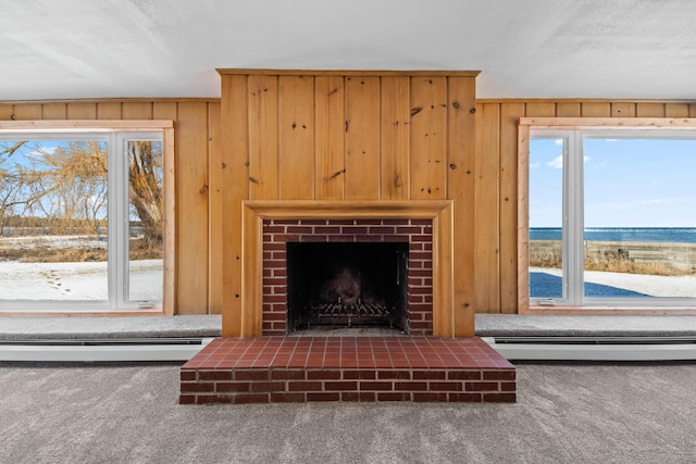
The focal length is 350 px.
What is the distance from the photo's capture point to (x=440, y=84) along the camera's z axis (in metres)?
2.62

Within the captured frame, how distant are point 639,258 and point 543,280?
6677mm

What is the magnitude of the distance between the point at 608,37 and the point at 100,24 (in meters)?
3.06

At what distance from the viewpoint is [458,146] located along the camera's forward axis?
262cm

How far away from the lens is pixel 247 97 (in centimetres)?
260

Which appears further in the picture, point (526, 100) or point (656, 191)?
point (656, 191)

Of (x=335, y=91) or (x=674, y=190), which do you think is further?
(x=674, y=190)

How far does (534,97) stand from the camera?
3.17 m

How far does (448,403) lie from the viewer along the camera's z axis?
6.81 ft

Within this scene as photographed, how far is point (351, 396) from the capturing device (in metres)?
2.09

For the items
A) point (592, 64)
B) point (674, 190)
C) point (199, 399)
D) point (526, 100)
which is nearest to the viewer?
point (199, 399)

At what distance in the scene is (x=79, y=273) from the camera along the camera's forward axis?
3.41 m

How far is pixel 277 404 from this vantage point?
2.06 metres

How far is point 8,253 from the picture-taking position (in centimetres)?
338

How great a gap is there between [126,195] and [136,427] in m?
2.19

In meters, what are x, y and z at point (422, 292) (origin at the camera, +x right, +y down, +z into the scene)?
(0.57, 0.46, 2.63)

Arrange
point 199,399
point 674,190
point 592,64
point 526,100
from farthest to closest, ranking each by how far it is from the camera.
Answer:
point 674,190
point 526,100
point 592,64
point 199,399

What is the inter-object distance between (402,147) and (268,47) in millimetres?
1149

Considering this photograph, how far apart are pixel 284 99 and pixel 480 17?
1.40m

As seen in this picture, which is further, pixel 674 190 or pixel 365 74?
pixel 674 190

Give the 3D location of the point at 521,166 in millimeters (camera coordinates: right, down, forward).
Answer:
(1608, -605, 3217)

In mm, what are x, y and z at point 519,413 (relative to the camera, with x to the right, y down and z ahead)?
(971, 1029, 1967)

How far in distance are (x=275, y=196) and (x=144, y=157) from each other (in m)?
1.61
